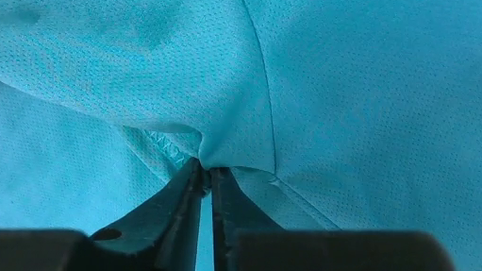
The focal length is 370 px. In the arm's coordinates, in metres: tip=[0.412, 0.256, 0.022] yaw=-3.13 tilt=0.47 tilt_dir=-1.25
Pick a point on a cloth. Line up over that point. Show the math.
Cloth: at (316, 45)
Where the gripper would land: (206, 165)
Error right in the image ≈ 0.038 m
Error up in the image ≈ 0.052 m
Image right, in the arm's axes = (cos(yaw), sin(yaw)) = (cos(-3.13), sin(-3.13)) = (-1.000, -0.012)
Image up, in the arm's axes = (-sin(yaw), cos(yaw)) = (0.012, -1.000)
Move = error right × image right + error up × image up = 0.038 × (-1.000, -0.012) + 0.052 × (0.012, -1.000) = (-0.037, -0.052) m
New position = tip + move = (0.412, 0.256) + (-0.037, -0.052) = (0.375, 0.204) m
Distance to move = √((-0.037)² + (-0.052)²) = 0.064 m
Lined up already (within 0.02 m)? 0.064 ≥ 0.02, so no
